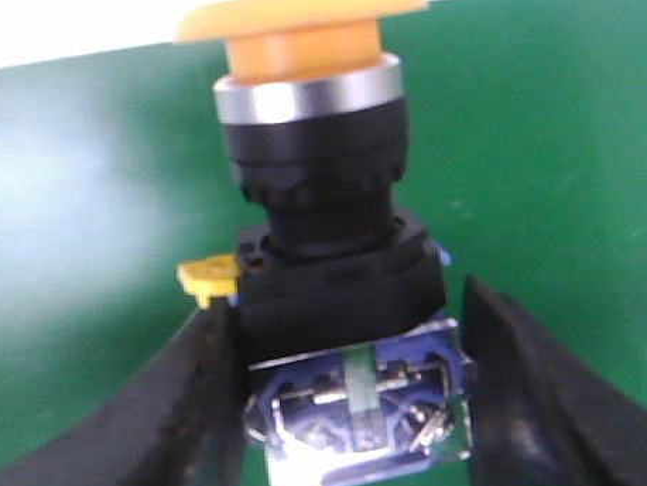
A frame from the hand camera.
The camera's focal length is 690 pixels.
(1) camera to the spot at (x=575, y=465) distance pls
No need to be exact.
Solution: It's about 7 centimeters away.
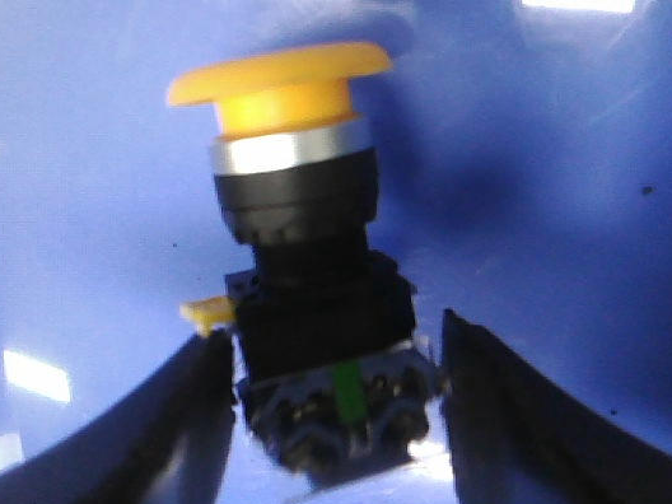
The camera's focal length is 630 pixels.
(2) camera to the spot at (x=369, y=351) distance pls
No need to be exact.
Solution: It's about 11 centimeters away.
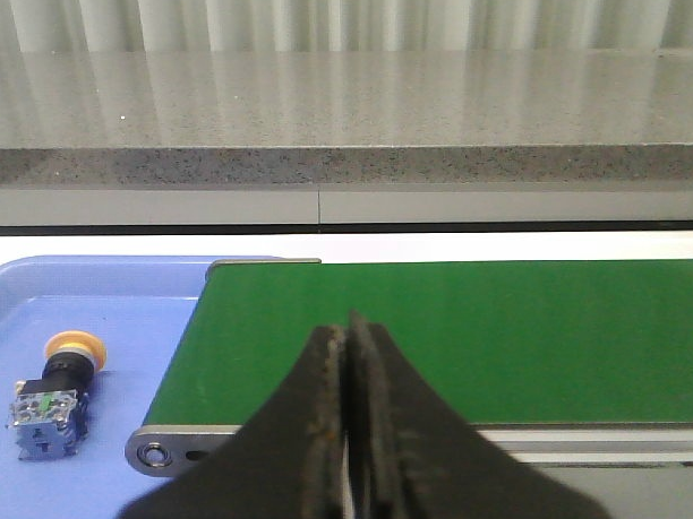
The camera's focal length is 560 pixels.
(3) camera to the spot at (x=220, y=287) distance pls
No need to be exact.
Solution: It's about 36 centimeters away.
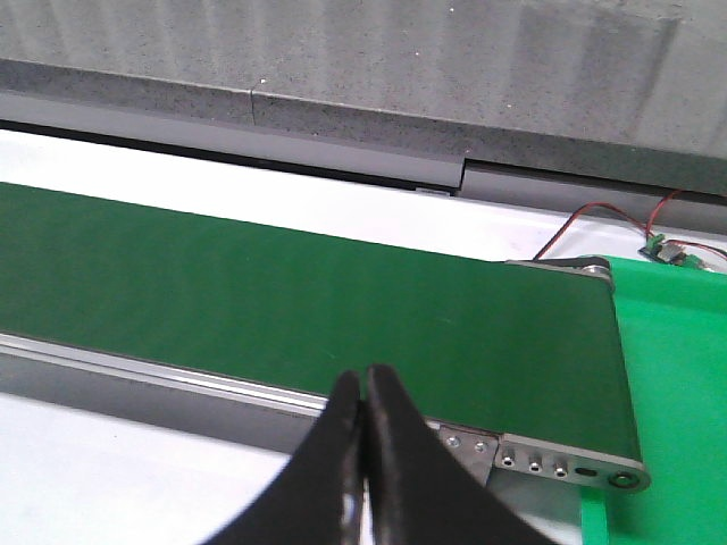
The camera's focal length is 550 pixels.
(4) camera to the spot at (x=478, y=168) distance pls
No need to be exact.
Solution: It's about 55 centimeters away.
